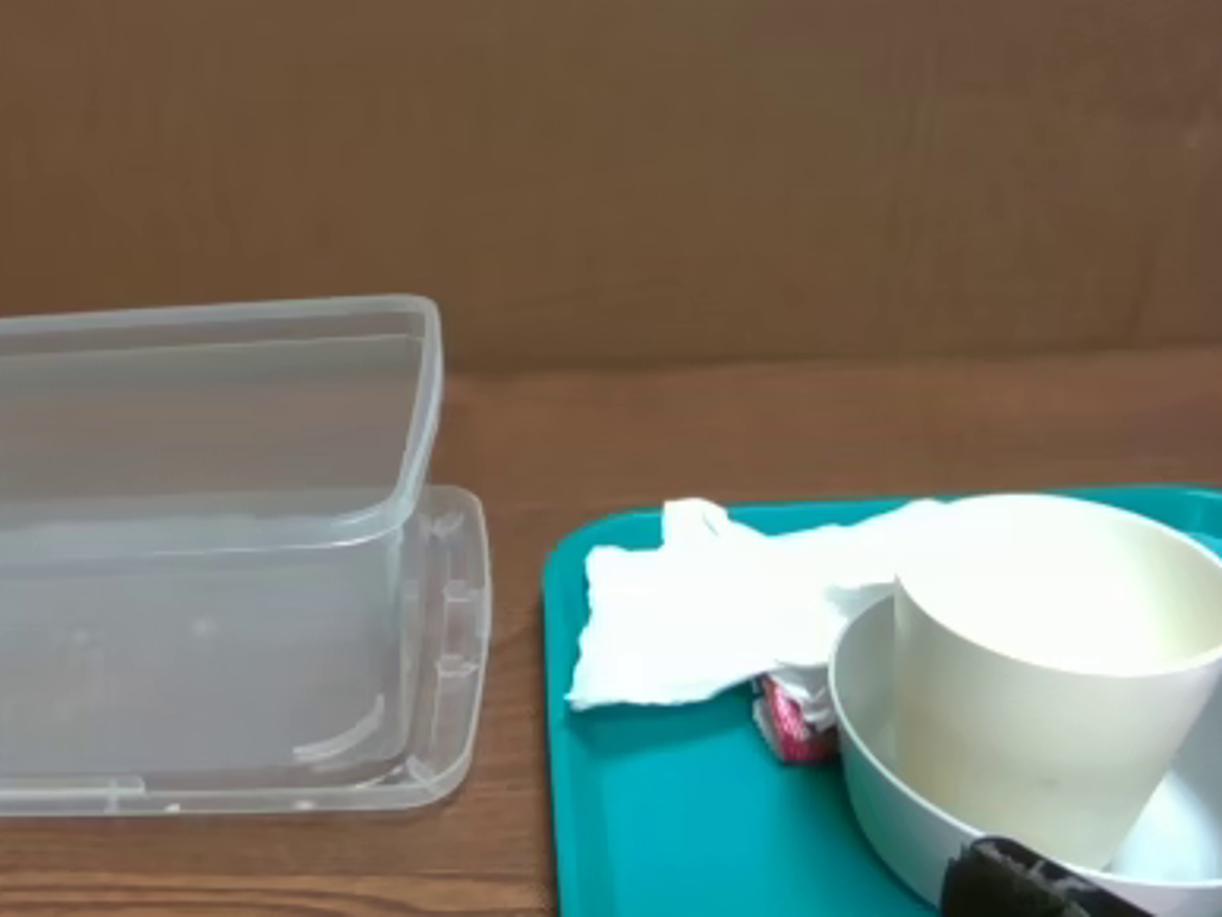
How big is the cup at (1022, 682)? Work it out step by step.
Real size: about 8.8 cm
Endpoints: (950, 810), (1121, 512)
Apparent size = sqrt((1121 - 950)^2 + (810 - 512)^2) = 344 px
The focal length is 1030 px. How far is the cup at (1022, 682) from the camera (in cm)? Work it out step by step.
Depth = focal length * real size / apparent size = 1030 * 8.8 / 344 = 26.3 cm
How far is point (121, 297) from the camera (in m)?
0.63
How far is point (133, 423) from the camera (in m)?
0.45
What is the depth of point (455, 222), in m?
0.58
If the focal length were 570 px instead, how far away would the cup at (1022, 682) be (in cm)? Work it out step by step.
Depth = focal length * real size / apparent size = 570 * 8.8 / 344 = 14.6 cm
